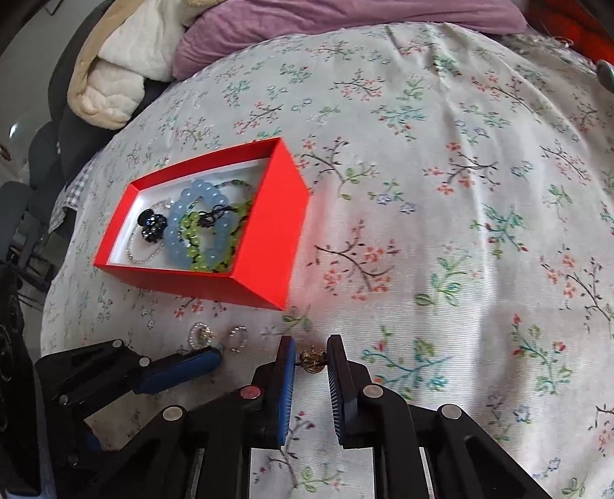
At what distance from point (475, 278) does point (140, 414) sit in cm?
26.7

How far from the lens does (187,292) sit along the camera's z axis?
0.556 feet

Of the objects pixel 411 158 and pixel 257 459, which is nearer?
pixel 257 459

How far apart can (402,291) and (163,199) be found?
0.20 metres

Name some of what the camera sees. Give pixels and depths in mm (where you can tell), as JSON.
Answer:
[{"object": "bedspread", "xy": [477, 234], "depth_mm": 130}, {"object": "red box", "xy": [268, 244], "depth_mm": 138}, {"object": "small ring", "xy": [238, 337]}, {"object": "cream blanket", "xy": [116, 82]}]

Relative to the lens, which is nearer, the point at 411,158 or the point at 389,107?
the point at 411,158

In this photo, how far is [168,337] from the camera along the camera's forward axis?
0.17 m

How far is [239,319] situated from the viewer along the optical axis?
161 mm

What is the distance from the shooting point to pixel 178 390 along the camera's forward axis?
0.14 meters

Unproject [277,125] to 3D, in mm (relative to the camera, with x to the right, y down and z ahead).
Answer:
(-31, -129, 242)

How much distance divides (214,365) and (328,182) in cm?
15.0

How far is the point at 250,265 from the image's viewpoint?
0.12 meters

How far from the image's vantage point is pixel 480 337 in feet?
0.34

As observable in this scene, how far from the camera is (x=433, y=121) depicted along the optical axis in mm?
179

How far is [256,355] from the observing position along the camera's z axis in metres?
0.14

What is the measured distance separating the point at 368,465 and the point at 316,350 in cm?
7.0

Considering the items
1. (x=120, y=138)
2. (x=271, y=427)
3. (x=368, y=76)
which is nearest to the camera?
(x=271, y=427)

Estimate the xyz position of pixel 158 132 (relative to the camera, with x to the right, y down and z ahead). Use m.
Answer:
(-0.236, -0.195, 0.332)
